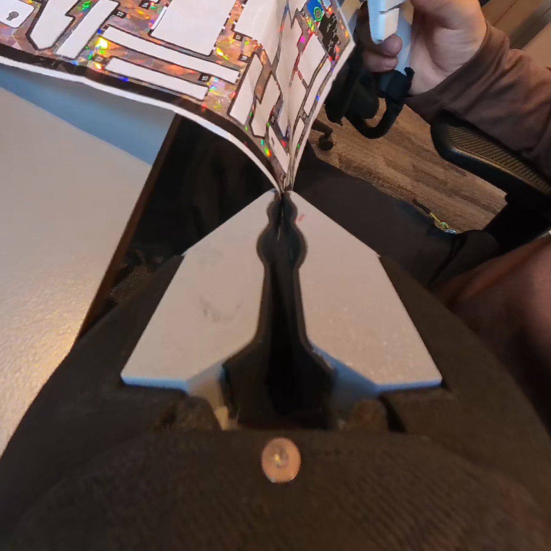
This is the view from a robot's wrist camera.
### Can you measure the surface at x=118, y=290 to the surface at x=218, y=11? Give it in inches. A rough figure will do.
They're about 4 in apart.

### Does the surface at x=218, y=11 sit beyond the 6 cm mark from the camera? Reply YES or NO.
YES

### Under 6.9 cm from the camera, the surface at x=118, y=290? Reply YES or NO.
NO

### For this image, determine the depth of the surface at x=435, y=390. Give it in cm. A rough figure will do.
Somewhere near 7 cm.

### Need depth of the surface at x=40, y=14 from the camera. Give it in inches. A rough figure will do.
Maybe 4 in.

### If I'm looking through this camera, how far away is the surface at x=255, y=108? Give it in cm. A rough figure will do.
Looks like 12 cm.

